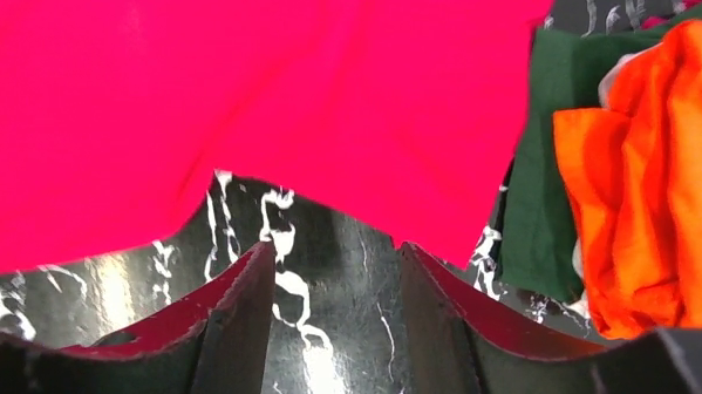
The lateral move that lines the hand up with the cloth at (633, 157) is 16.9 centimeters right.
Projected onto the approach axis, the distance from the fingertips to the cloth at (633, 157) comes to 10.1 centimeters.
